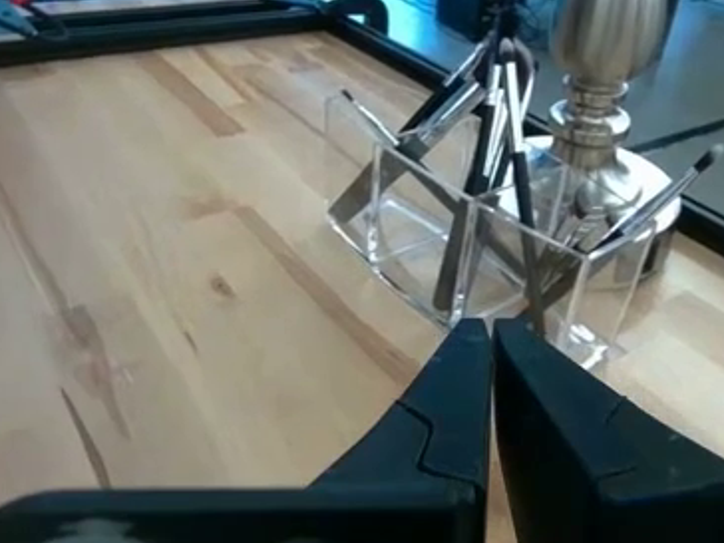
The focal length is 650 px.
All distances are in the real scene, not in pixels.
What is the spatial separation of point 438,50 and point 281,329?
311.5 centimetres

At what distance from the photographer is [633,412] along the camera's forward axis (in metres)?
0.069

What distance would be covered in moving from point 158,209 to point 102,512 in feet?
1.295

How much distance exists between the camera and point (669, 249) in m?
0.380

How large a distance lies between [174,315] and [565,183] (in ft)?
0.729

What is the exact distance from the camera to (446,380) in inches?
3.13

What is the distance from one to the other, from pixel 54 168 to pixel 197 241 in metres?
0.132

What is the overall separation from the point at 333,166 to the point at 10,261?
0.204 metres

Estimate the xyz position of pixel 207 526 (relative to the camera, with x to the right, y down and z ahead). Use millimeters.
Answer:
(-8, 13, 35)

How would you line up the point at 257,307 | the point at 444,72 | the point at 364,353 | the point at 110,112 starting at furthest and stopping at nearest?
the point at 444,72, the point at 110,112, the point at 257,307, the point at 364,353

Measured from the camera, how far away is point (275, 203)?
0.422 metres

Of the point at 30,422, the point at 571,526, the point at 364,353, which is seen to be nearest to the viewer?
the point at 571,526

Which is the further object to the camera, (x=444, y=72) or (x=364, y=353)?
(x=444, y=72)

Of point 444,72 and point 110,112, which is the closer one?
point 110,112

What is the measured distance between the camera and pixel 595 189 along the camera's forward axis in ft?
1.164

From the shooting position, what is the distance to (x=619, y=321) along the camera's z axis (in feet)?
1.084

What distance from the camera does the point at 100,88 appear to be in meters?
0.557

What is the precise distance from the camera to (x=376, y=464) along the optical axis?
0.062 metres

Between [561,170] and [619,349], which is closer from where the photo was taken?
[619,349]

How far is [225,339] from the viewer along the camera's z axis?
1.057 feet

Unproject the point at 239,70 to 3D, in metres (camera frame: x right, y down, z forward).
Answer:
(-0.111, -0.186, 0.604)

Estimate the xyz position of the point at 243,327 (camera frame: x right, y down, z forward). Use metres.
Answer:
(-0.057, 0.027, 0.330)

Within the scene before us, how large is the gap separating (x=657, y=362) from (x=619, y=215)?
0.088 m
